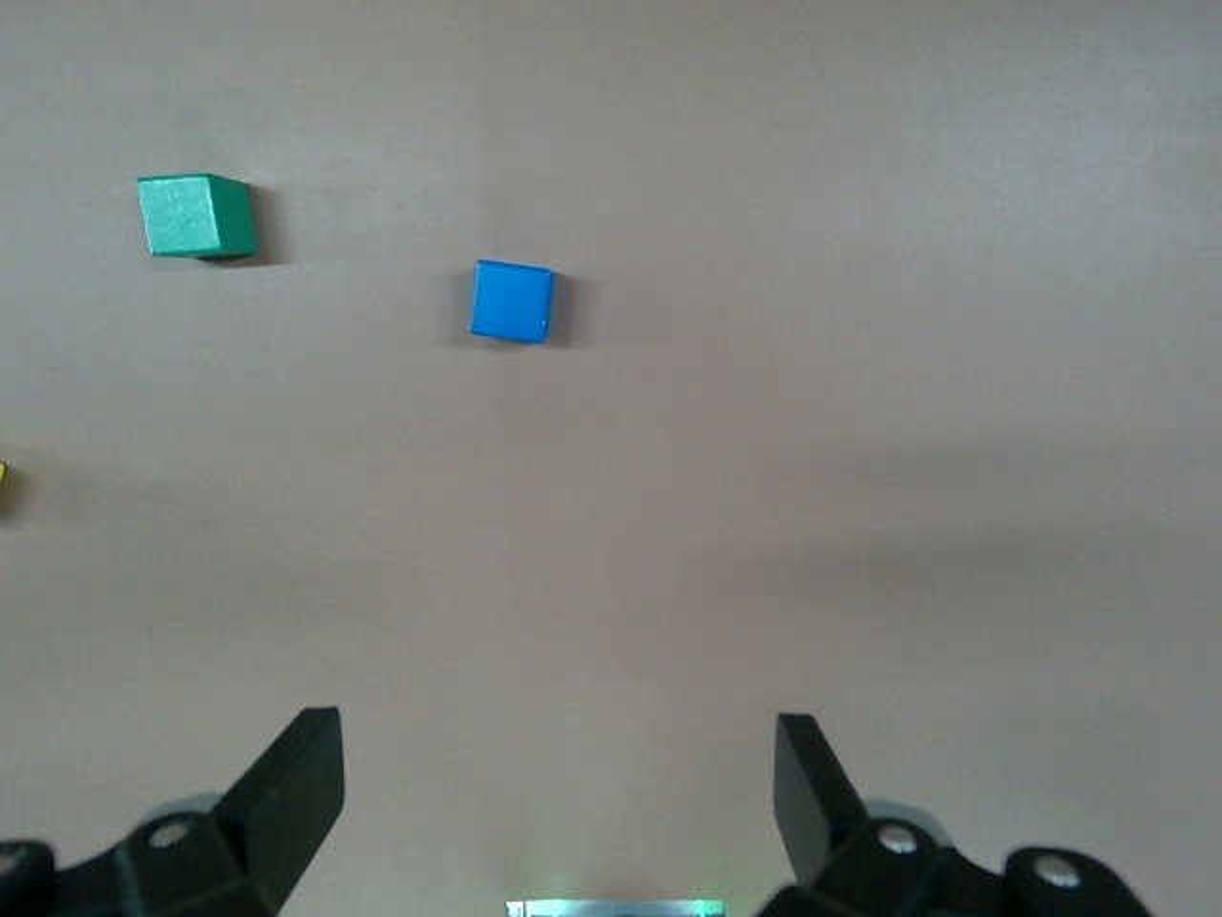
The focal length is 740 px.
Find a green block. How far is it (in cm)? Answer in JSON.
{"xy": [197, 214], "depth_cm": 49.7}
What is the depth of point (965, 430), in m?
0.54
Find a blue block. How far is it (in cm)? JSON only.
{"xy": [510, 304], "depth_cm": 49.9}
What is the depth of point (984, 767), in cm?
59.0
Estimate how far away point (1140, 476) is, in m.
0.54
